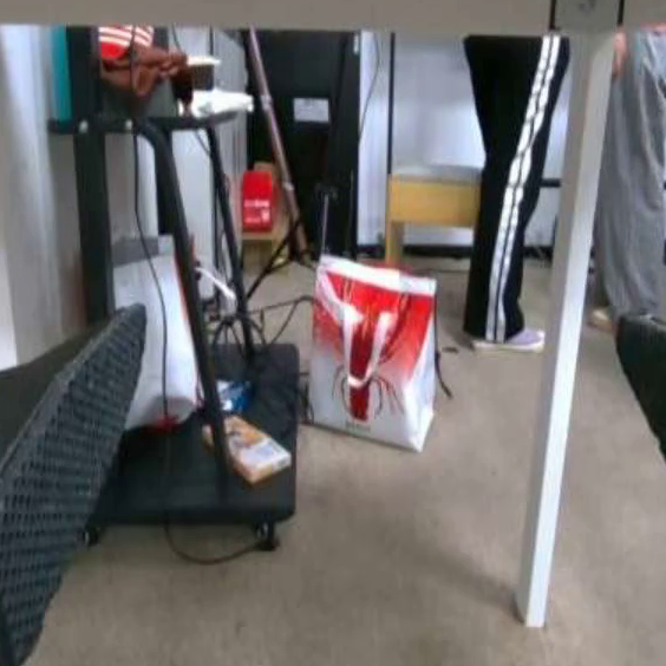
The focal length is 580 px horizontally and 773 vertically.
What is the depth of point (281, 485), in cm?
107.4
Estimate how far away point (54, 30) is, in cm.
94.3
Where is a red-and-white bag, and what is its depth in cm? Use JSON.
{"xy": [373, 350], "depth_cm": 131.2}
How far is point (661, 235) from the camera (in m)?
1.97
